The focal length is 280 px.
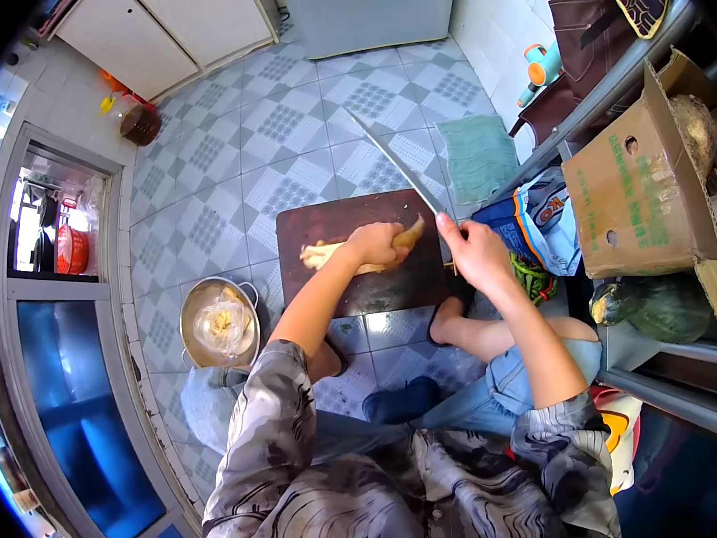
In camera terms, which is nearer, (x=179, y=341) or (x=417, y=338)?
(x=417, y=338)

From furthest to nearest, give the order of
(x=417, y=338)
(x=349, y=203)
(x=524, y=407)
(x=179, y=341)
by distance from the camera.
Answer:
(x=179, y=341) > (x=417, y=338) > (x=349, y=203) > (x=524, y=407)

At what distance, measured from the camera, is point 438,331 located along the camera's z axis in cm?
65.3

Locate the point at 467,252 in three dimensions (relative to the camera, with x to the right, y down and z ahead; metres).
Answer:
(0.126, -0.019, 0.305)

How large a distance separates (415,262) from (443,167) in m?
0.325

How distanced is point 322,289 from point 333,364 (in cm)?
36.0

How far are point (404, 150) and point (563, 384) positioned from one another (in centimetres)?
72.1

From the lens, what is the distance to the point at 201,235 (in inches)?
32.18

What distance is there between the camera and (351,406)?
2.397ft

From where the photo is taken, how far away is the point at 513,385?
1.059 feet

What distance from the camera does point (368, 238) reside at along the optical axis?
0.447 metres

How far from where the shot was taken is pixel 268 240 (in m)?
0.786

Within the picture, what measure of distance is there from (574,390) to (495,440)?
0.465 ft

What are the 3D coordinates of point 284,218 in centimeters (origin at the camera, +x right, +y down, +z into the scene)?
(-17.0, -11.5, 61.1)

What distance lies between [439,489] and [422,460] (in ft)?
0.179

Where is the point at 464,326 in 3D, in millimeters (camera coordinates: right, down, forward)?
(223, 121, 543)

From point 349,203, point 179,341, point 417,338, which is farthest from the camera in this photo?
point 179,341

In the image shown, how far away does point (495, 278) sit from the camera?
0.927ft

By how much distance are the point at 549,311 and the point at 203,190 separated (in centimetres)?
117.2

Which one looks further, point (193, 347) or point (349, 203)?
point (193, 347)

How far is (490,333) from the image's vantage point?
0.446 meters

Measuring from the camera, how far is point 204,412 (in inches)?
12.16

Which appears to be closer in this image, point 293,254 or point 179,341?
point 293,254
